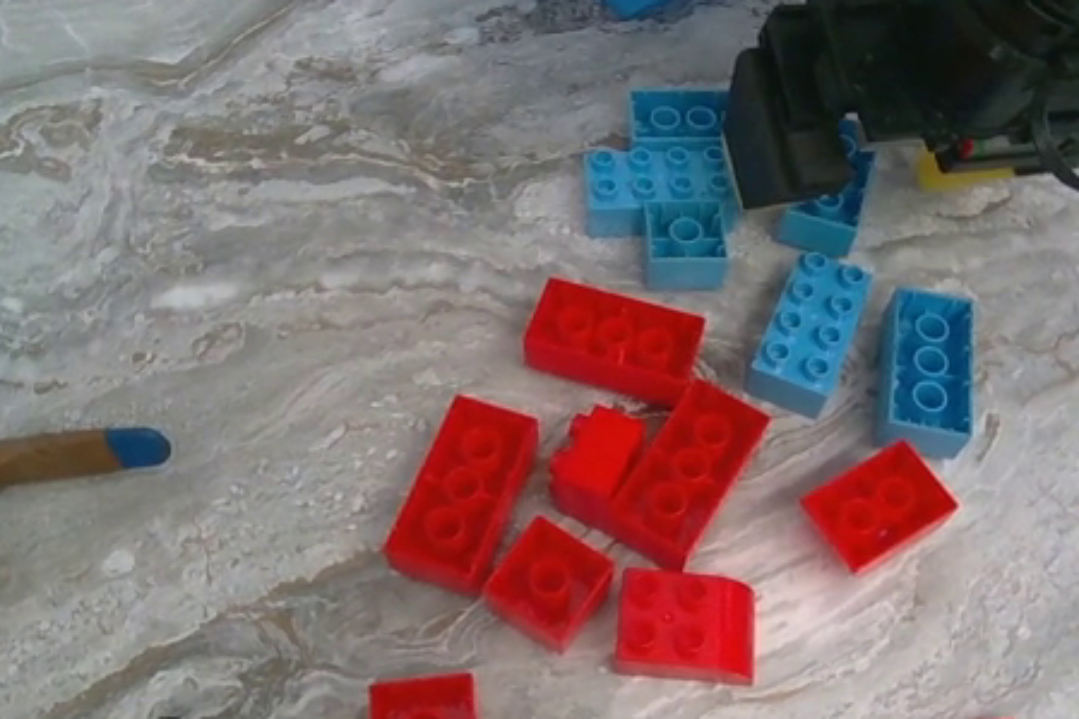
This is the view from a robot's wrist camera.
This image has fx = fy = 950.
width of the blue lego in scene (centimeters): 3.3
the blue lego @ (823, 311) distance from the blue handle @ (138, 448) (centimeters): 25.8
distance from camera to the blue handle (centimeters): 33.0
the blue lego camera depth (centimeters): 37.3
